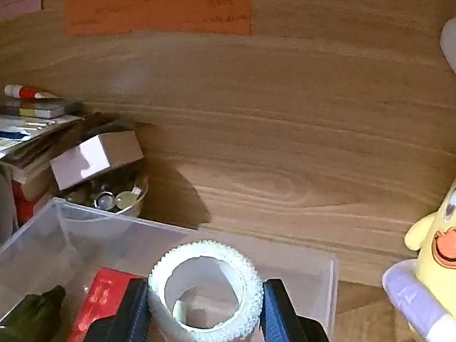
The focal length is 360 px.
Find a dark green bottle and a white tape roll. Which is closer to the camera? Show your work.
Dark green bottle: at (23, 333), depth ~ 22.3 cm
White tape roll: at (187, 266), depth ~ 12.1 cm
Comparison: 12.1 < 22.3
Closer to the camera: white tape roll
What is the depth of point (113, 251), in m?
0.319
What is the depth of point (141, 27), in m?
0.311
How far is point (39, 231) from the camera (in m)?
0.292
